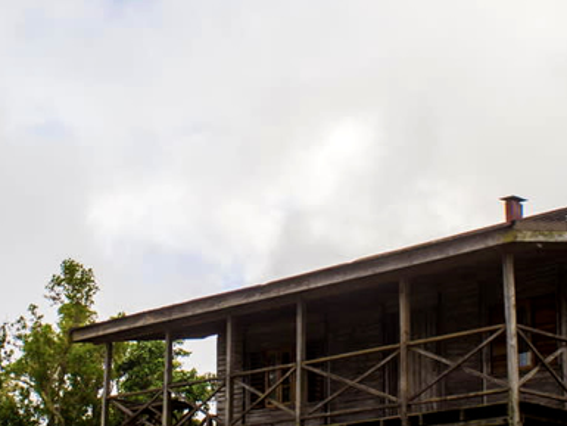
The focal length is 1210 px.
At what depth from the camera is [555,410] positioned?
18.1m

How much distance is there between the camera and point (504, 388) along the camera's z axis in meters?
18.0

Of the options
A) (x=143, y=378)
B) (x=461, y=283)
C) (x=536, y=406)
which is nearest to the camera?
(x=536, y=406)

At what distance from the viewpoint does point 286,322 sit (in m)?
24.5

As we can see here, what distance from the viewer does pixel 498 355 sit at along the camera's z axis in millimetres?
20591

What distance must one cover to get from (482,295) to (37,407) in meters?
20.4

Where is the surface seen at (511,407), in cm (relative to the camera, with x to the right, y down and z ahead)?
(322, 275, 1714)

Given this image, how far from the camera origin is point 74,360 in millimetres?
37981

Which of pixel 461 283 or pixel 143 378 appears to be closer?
pixel 461 283

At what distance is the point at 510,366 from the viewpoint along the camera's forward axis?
1709cm

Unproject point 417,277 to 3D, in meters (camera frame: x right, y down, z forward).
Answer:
(2.37, 1.16, 21.51)

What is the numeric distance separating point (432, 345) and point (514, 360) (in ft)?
15.4

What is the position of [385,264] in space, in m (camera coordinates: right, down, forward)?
(1.59, 0.81, 19.01)

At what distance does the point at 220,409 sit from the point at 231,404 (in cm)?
172

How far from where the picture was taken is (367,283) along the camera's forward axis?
783 inches

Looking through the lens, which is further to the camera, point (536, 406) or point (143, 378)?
point (143, 378)

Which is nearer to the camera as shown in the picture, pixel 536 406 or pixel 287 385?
pixel 536 406

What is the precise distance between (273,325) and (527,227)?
8751 millimetres

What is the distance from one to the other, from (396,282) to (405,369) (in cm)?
268

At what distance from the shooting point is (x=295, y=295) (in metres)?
20.9

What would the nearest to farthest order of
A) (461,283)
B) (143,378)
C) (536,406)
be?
(536,406)
(461,283)
(143,378)

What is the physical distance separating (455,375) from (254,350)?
521 cm

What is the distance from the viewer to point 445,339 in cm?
2020
